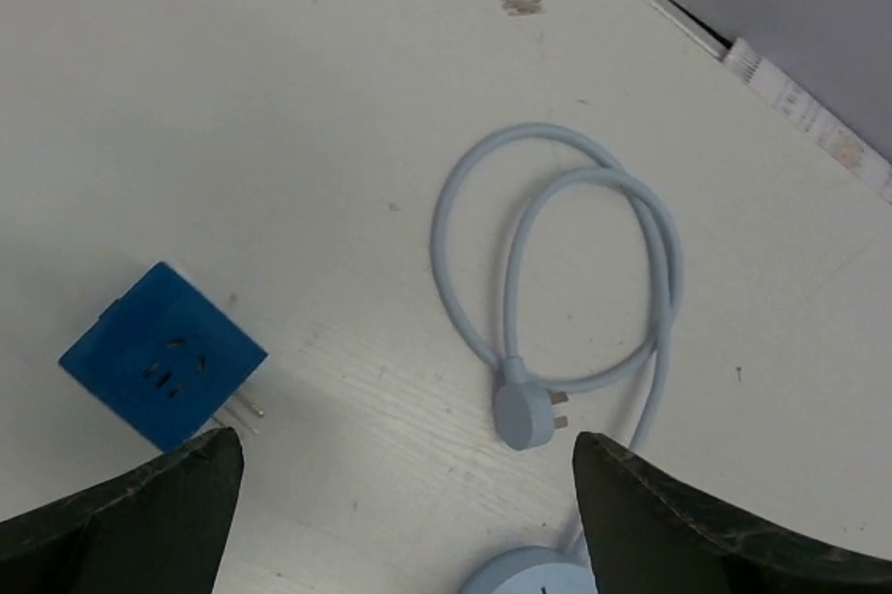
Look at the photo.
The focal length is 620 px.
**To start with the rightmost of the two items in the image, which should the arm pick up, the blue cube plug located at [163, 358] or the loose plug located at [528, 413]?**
the loose plug

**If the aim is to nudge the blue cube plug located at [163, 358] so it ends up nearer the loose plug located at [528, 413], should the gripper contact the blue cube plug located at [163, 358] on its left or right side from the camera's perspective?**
left

